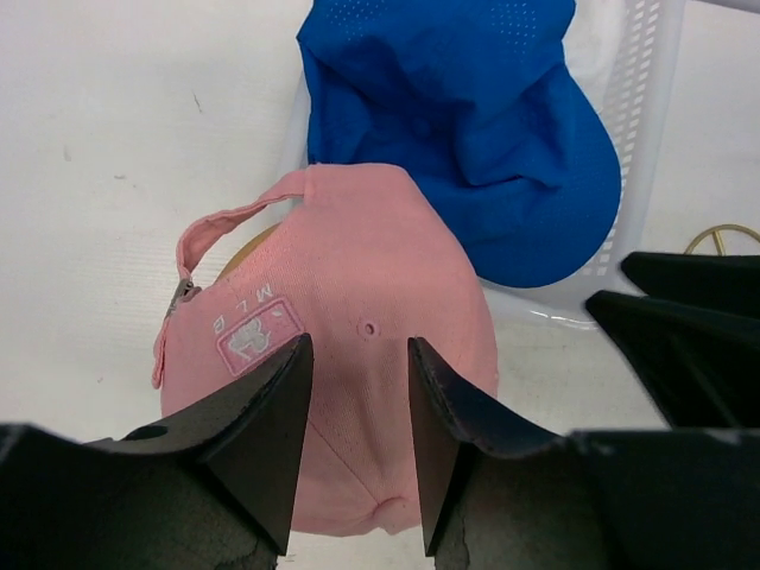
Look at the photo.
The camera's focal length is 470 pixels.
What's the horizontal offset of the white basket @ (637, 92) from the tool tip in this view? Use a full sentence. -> Measured sideways from the fingers, the position of the white basket @ (637, 92) is 21.1 centimeters to the right.
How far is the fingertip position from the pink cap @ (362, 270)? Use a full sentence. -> The separation between the fingertips and the pink cap @ (362, 270) measures 3.4 centimeters.
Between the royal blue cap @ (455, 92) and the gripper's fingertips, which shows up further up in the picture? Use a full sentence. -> The royal blue cap @ (455, 92) is further up in the picture.
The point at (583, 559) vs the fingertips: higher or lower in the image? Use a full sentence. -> The point at (583, 559) is lower in the image.
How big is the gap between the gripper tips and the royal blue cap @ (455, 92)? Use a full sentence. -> The separation between the fingertips and the royal blue cap @ (455, 92) measures 15.8 centimeters.
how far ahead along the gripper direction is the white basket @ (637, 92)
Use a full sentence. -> Along the tool axis, the white basket @ (637, 92) sits beyond the tool tip by 28.3 centimeters.
